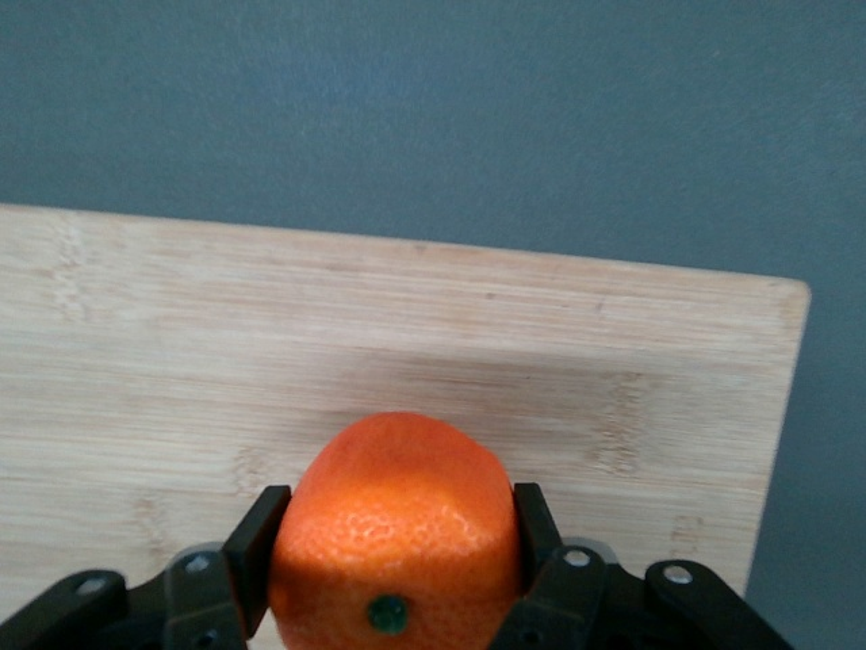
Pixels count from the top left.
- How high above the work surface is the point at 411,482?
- 3 inches
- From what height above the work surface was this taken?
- 7 inches
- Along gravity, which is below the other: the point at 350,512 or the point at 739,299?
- The point at 739,299
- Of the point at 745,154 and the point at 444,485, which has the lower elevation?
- The point at 745,154
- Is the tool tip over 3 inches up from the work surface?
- No
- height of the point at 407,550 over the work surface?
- 3 inches
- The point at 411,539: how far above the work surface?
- 3 inches
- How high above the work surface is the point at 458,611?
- 3 inches
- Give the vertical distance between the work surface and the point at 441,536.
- 3 inches
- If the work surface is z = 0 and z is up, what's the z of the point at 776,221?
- 0 inches
